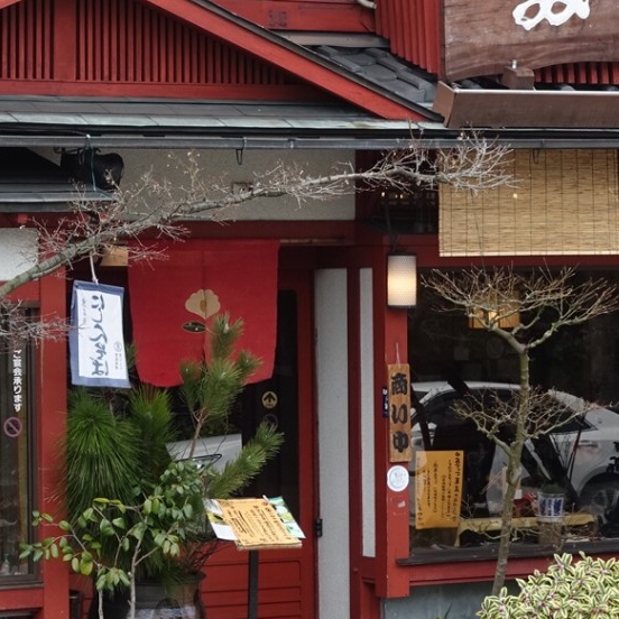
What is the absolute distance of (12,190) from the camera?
35.1ft

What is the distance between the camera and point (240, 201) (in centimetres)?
1035

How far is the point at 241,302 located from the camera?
12.3m

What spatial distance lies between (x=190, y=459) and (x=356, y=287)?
2105mm

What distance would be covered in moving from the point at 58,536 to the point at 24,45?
295 centimetres

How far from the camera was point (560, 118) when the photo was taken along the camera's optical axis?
12082 millimetres

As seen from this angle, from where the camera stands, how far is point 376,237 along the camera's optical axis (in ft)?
41.6

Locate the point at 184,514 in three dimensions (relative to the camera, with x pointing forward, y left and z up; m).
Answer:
(10.98, 0.72, -1.18)

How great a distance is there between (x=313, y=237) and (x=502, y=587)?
2644mm

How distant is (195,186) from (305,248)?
6.31ft

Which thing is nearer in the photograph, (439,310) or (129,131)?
(129,131)

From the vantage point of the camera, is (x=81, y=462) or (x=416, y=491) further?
(x=416, y=491)

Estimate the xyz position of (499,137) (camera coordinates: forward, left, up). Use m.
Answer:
(11.82, -1.18, 1.07)

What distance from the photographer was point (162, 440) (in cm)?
1125

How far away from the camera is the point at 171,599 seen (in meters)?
11.4

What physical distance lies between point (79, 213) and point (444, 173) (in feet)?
7.19

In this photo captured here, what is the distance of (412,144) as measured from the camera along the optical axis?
1124 cm

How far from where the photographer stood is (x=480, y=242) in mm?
11988

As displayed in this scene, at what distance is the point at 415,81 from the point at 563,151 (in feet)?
3.53

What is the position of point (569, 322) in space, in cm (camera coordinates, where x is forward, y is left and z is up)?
(1252, -172, -9)

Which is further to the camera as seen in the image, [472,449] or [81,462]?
[472,449]
